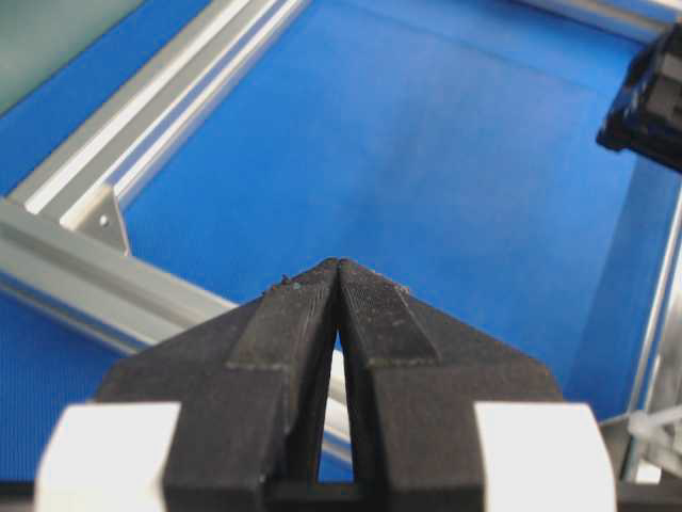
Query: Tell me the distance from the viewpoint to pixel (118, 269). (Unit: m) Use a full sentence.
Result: Pixel (118, 269) sits 0.267 m from the camera.
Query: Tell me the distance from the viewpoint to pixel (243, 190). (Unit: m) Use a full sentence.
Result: Pixel (243, 190) sits 0.332 m from the camera.
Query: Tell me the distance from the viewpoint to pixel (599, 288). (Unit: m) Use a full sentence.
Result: Pixel (599, 288) sits 0.312 m from the camera.
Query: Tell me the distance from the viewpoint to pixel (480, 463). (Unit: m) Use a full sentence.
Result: Pixel (480, 463) sits 0.061 m from the camera.
